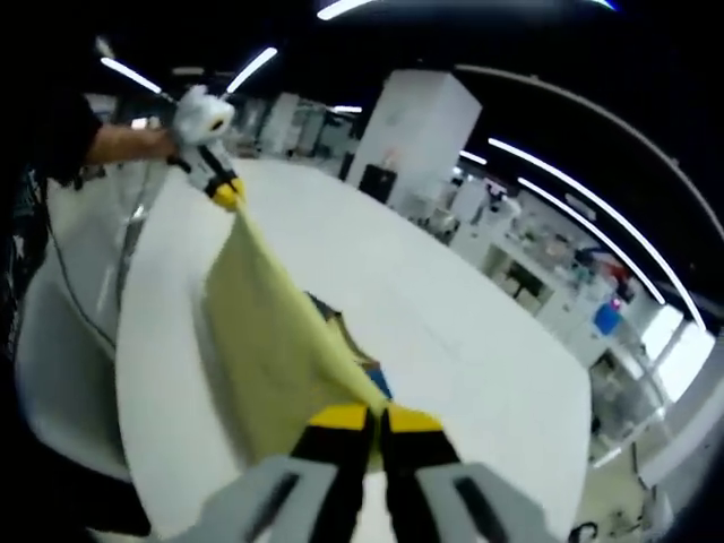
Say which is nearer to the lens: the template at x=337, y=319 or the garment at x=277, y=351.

The closer one is the garment.

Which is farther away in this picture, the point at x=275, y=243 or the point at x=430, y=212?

The point at x=430, y=212 is further.

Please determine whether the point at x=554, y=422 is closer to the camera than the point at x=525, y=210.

Yes

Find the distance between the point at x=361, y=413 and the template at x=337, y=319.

Best guess: 0.329 metres.

